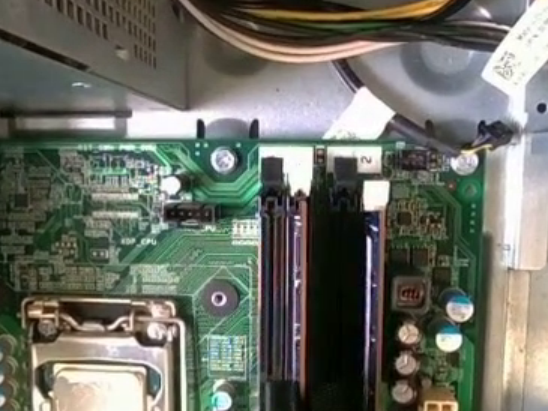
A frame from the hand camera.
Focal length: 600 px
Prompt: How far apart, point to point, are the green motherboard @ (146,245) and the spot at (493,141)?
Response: That's roughly 0.109 m.

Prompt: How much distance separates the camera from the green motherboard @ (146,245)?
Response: Close to 0.186 m.

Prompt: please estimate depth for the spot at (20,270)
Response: Maybe 0.188 m.

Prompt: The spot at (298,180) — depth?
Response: Around 0.169 m.

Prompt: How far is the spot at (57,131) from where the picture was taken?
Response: Somewhere near 0.188 m.

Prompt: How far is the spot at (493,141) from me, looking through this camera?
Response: 0.177 m.

